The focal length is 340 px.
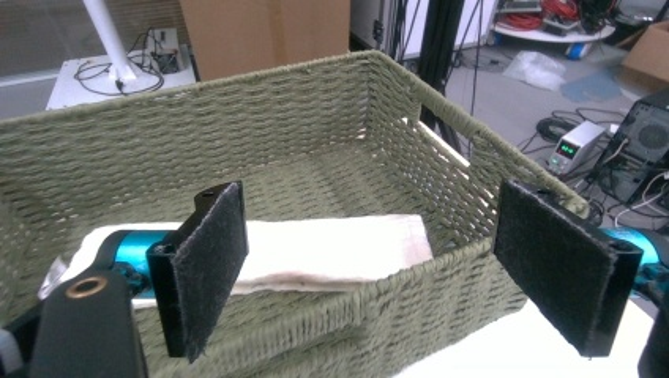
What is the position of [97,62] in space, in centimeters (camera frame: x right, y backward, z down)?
(-137.5, -197.4, -73.4)

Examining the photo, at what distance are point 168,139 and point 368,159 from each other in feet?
0.719

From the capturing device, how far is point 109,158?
32.3cm

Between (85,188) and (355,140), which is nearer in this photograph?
(85,188)

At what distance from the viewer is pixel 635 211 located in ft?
4.077

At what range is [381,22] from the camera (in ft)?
6.183

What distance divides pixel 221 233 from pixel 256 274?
201mm

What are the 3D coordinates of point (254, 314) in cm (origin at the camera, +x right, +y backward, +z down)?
(-6.3, -27.1, 10.0)

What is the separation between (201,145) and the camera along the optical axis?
0.356 meters

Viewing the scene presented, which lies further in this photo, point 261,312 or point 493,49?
point 493,49

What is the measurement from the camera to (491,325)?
0.273 m

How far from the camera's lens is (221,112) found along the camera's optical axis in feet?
1.128

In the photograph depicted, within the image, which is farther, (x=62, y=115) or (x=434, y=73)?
(x=434, y=73)

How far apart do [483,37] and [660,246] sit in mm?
2505

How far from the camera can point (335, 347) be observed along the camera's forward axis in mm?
188

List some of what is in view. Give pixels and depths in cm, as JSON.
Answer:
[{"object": "cloth", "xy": [332, 249], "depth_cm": 28.7}]

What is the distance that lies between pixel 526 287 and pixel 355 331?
116 mm

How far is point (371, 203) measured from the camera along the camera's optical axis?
362 millimetres
